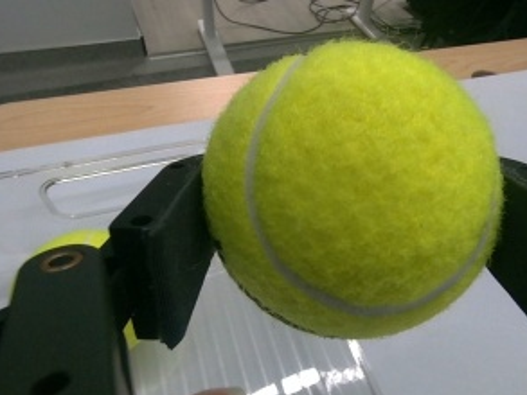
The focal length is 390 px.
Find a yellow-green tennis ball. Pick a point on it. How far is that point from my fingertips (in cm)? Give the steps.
Where the fingertips would meet: pixel (337, 198), depth: about 10.8 cm
Yellow-green tennis ball: pixel (353, 178), depth: about 7.3 cm
Forward = object depth - fingertip depth = 7.3 - 10.8 = -3.5 cm
Right of the fingertips: about 0.2 cm
Down from the fingertips: about -0.2 cm
Distance = sqrt(forward^2 + right^2 + down^2) = sqrt((-3.5)^2 + 0.2^2 + (-0.2)^2) = 3.5 cm
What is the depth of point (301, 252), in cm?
7.7
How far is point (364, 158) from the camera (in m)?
0.073
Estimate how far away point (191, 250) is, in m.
0.091
